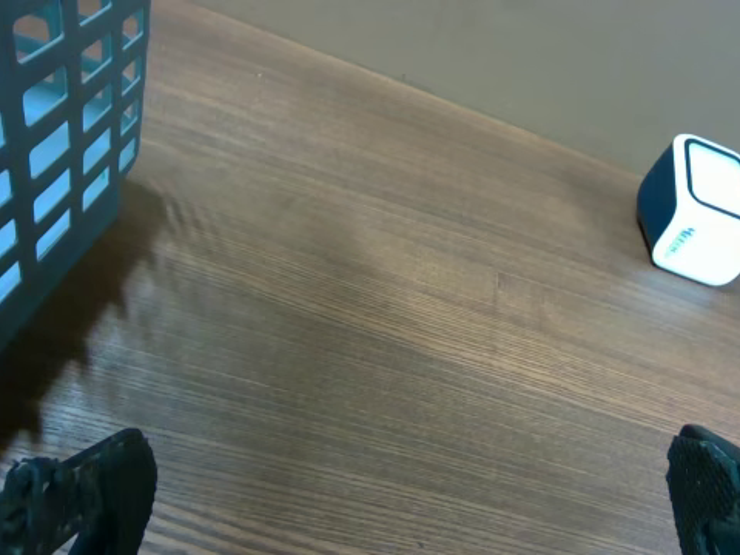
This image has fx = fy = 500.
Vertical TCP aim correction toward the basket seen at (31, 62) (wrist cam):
Up.
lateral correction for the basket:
12.2 centimeters left.
